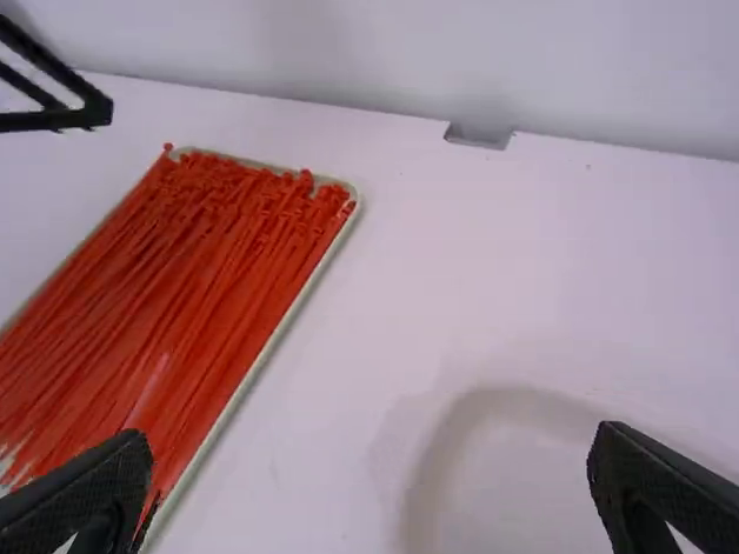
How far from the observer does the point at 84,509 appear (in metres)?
0.073

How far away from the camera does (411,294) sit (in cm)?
37.3

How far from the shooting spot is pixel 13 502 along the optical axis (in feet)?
0.210

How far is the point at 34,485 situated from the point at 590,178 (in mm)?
437

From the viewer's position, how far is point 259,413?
339 millimetres

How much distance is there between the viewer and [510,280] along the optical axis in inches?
14.31

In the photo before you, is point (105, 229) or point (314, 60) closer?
point (105, 229)

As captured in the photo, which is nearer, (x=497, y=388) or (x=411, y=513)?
(x=411, y=513)

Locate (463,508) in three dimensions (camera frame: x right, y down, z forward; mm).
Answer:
(57, 140, 276)

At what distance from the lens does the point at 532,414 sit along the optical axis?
0.301 m

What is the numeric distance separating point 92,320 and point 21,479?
0.133 metres

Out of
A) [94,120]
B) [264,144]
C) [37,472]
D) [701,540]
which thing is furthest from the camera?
[264,144]

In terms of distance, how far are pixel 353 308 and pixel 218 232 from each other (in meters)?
0.159

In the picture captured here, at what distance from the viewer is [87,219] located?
1.661ft

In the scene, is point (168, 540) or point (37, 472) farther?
point (37, 472)

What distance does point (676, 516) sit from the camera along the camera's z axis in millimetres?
69

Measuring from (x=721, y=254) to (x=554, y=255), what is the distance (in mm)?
118

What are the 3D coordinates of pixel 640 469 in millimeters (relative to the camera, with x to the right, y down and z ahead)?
(46, 33, 77)

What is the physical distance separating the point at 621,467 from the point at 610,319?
10.90 inches

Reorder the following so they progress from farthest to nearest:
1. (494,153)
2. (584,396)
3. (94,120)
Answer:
(494,153)
(584,396)
(94,120)

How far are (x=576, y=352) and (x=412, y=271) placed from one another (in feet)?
0.457

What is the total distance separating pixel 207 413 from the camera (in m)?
0.337

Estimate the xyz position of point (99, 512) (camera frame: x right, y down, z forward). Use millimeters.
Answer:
(-46, 40, 78)
